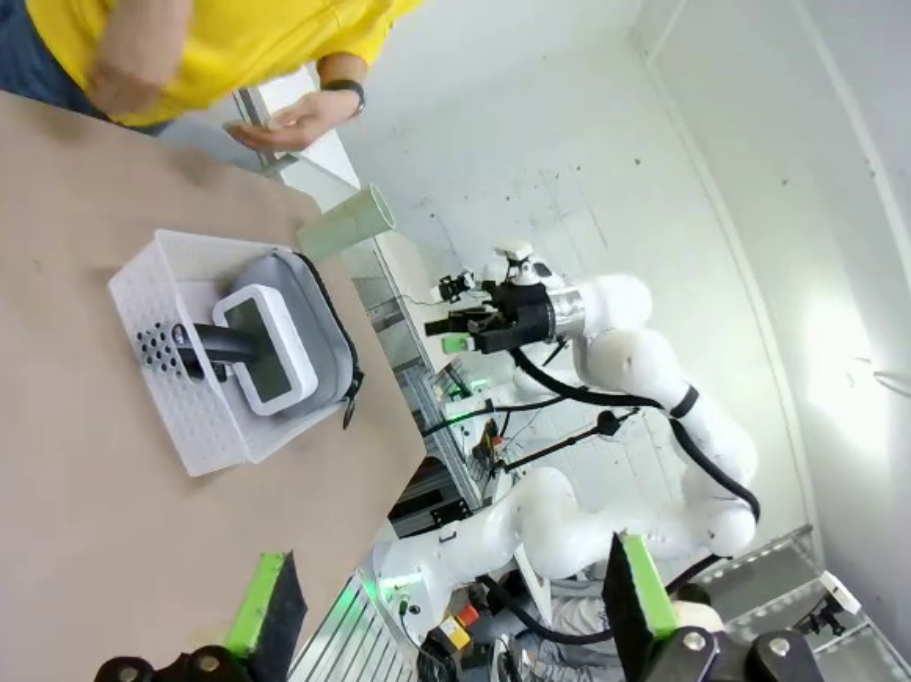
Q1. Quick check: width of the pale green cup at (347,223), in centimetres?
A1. about 7.4 cm

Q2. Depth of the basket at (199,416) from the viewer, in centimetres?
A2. about 46.0 cm

